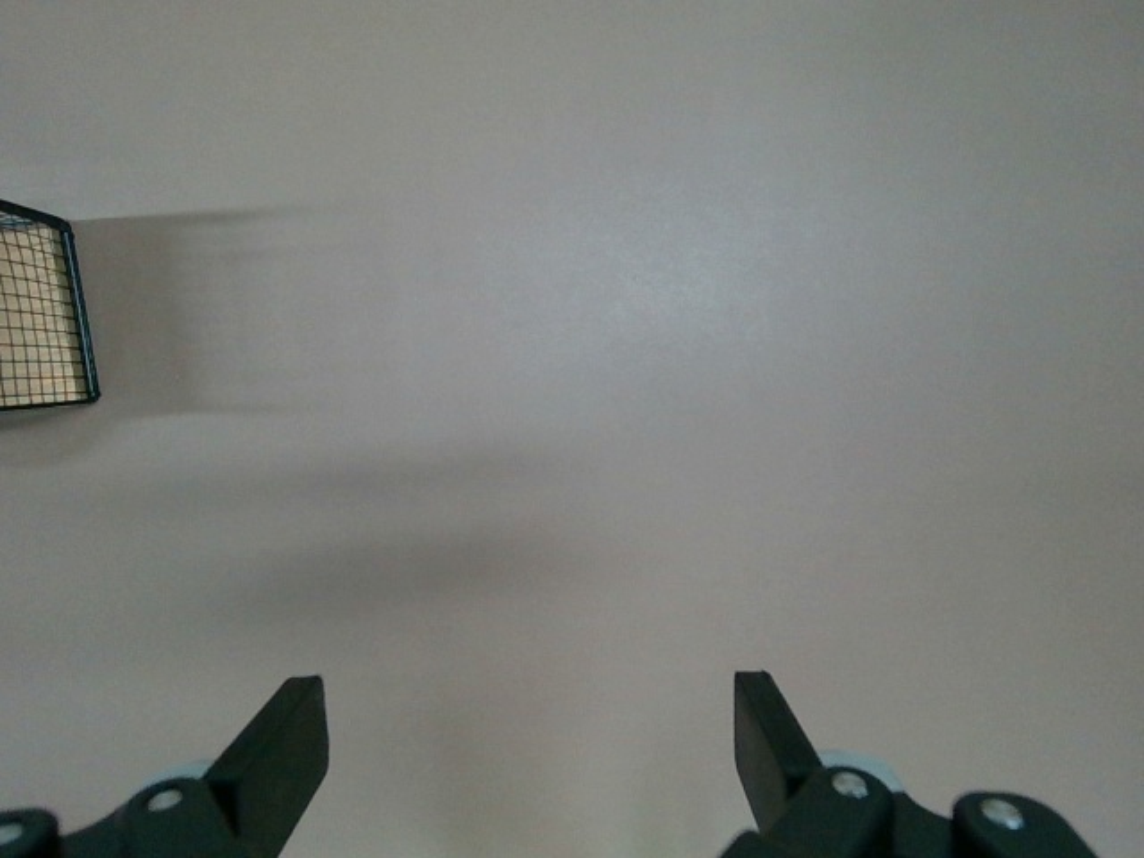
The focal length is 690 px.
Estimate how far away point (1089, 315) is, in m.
0.618
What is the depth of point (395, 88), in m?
0.586
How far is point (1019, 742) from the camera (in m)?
0.669
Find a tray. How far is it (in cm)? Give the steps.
Position in the image: (45, 313)
Edges: (50, 215), (50, 406)
Apparent span = 406 - 215 = 191 px
Actual span ≈ 16.2 cm
Distance from the camera = focal length × actual span / apparent span = 690 × 16.2 / 191 = 58.5 cm
